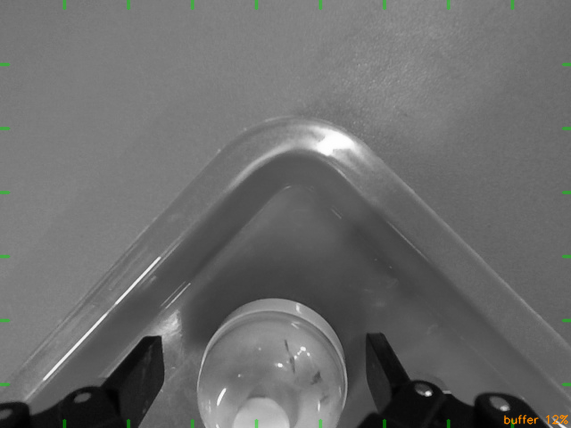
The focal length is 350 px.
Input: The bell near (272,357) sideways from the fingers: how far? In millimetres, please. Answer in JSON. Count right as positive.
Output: {"right_mm": 5}
